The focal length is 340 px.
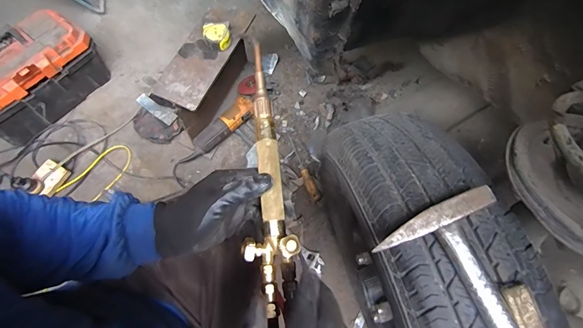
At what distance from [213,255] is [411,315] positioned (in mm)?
337

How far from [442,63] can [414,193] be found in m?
0.433

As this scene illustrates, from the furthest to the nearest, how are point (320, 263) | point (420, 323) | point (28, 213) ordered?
point (320, 263) > point (28, 213) > point (420, 323)

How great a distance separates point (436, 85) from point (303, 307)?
97.7cm

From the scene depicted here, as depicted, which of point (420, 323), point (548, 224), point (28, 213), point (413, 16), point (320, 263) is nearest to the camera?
point (548, 224)

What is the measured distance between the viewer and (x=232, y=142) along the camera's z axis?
1.058 metres

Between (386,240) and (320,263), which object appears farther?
(320,263)

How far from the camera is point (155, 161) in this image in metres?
1.041

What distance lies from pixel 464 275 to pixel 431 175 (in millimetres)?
109

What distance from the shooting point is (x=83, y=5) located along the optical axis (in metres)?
1.267

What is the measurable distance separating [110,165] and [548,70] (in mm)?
1077

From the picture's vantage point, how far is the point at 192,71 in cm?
85.2

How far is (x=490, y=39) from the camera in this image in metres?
0.563

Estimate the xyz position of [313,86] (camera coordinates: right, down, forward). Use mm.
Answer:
(73, -259, 1143)

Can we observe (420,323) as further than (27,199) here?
No

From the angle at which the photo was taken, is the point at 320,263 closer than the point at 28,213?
No

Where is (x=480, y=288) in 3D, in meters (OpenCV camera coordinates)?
(0.165, 0.108, 0.298)

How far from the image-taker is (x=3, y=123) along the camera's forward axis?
95.7cm

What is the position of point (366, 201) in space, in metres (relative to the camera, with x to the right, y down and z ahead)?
(0.086, 0.043, 0.390)

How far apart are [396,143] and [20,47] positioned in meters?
1.094

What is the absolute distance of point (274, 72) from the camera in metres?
1.167

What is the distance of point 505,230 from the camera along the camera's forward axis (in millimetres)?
333

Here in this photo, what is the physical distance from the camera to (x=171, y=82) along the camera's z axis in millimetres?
839
